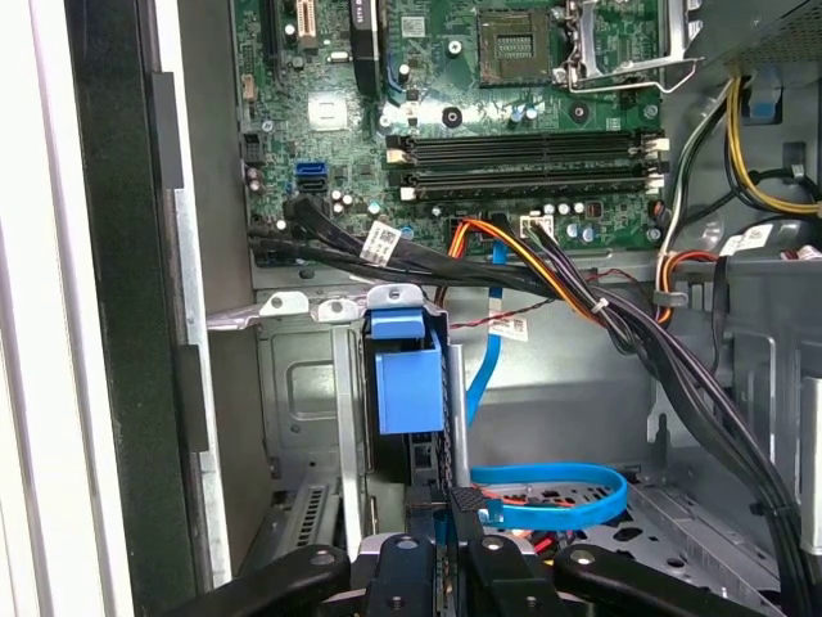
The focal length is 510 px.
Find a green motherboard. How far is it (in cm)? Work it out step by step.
Location: (469, 70)
Edge pixels: (240, 125), (659, 125)
Span in pixels = 659 − 240 = 419 px
Real span ≈ 24.4 cm
Distance = focal length × real span ÷ span in pixels = 510 × 24.4 ÷ 419 = 29.7 cm
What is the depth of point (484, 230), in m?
0.27
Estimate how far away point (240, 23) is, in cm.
28.3
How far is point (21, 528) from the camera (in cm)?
32.0
